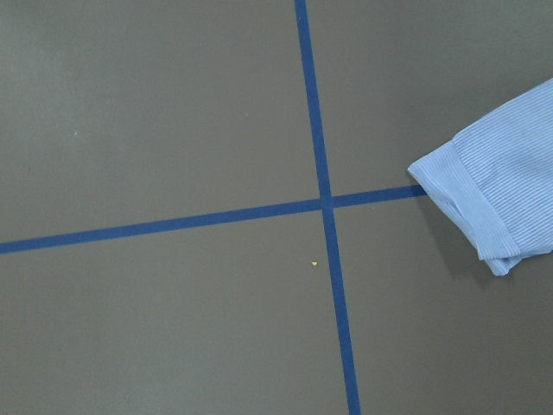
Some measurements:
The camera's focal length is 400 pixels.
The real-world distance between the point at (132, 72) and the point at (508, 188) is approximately 343 millimetres.
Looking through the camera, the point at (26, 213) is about 368 millimetres away.
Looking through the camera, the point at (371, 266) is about 344 millimetres away.
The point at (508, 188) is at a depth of 334 millimetres.
